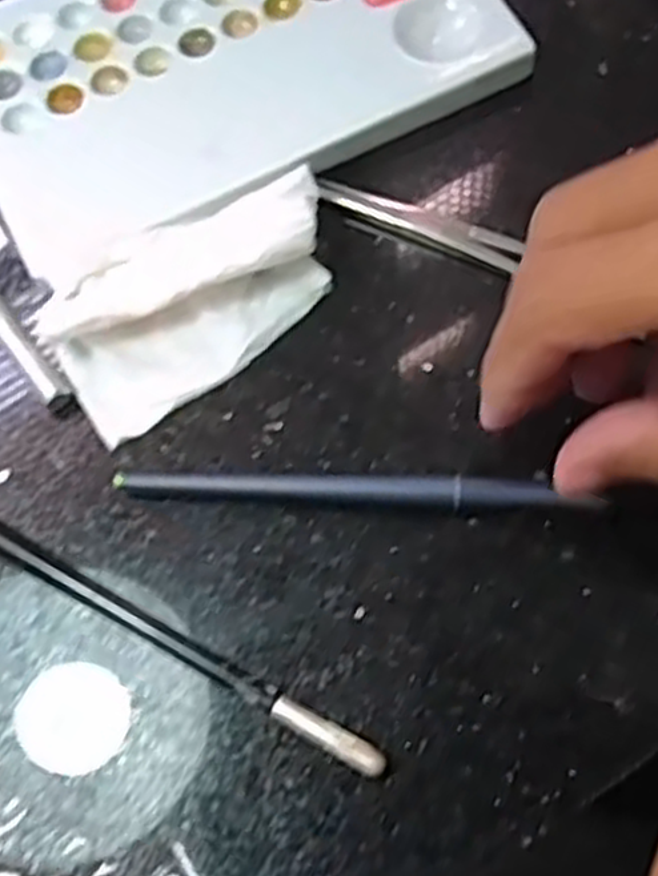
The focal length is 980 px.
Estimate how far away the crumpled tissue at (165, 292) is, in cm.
25.7
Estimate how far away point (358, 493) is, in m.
0.241
